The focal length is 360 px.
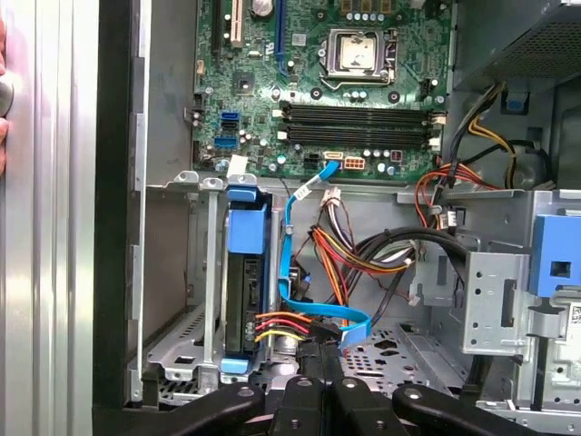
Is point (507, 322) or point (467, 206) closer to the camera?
point (507, 322)

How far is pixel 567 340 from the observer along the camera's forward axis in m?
0.208

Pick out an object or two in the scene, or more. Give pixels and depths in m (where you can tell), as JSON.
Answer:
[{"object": "flat blue cable", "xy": [309, 310]}, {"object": "disk", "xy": [246, 291], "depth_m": 0.225}]

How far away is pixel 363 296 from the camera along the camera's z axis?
14.54 inches

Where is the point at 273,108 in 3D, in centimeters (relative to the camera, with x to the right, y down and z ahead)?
(-1.6, -11.1, 35.1)

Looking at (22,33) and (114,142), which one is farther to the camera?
(22,33)

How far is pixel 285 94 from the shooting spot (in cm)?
35.0

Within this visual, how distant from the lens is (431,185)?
0.348 metres

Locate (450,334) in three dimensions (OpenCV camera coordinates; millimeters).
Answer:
(140, 98, 311)

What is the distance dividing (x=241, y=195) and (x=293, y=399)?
0.132 metres

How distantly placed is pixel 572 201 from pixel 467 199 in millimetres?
84

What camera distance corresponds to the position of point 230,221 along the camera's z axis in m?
0.217

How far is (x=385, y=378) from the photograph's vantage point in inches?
10.33

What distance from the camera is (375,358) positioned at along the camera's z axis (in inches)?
11.66

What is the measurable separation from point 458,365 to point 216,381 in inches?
7.65

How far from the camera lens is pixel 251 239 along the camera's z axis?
0.718 feet

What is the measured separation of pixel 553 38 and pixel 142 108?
273mm

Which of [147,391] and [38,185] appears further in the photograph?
[38,185]
